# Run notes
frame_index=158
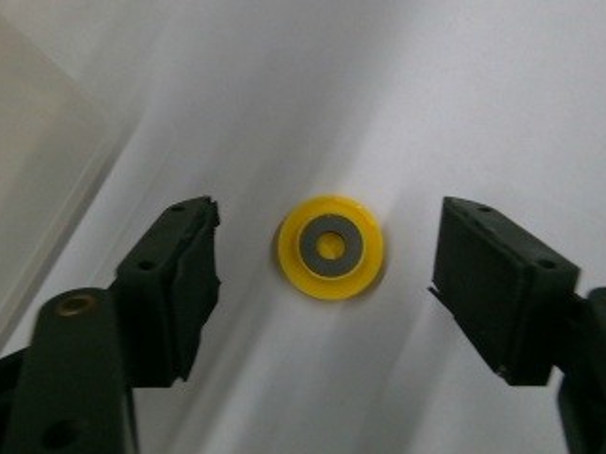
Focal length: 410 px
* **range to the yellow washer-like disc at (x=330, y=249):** 11.9 centimetres
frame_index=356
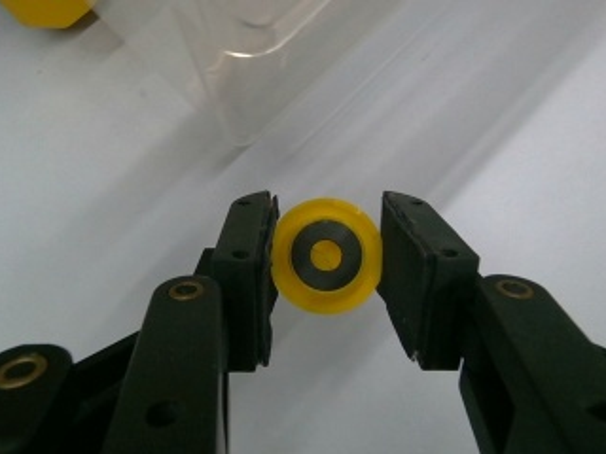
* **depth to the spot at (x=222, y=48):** 15.9 centimetres
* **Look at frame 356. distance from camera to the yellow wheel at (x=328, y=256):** 9.4 centimetres
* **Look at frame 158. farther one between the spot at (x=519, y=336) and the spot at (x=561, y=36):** The spot at (x=561, y=36)
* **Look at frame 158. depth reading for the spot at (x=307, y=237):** 11.7 centimetres
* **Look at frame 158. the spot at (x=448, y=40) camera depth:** 13.2 centimetres
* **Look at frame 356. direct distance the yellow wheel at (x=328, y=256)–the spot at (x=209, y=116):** 8.7 centimetres
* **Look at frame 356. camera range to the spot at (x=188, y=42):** 16.0 centimetres
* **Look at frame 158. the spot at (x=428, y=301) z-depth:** 12.0 centimetres
